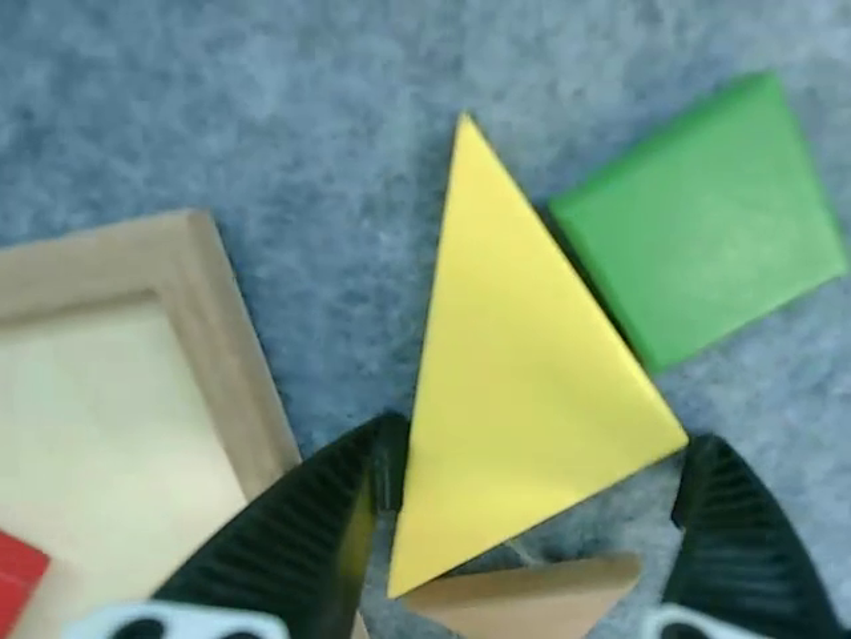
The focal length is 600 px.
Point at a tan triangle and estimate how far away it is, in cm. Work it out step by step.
Location: (513, 601)
Edge pixels: (432, 619), (627, 592)
Apparent size = √((627 - 432)² + (619 - 592)²) = 197 px
Real size ≈ 4.0 cm
Distance = focal length · real size / apparent size = 600 · 4.0 / 197 = 12.2 cm
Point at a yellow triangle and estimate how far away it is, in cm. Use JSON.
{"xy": [519, 372], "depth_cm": 9.9}
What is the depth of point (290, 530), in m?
0.089
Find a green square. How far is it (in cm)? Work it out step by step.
Location: (698, 221)
Edge pixels: (656, 133), (755, 318)
Apparent size = √((755 - 656)² + (318 - 133)²) = 210 px
Real size ≈ 3.4 cm
Distance = focal length · real size / apparent size = 600 · 3.4 / 210 = 9.7 cm
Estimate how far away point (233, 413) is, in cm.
10.7
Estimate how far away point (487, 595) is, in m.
0.124
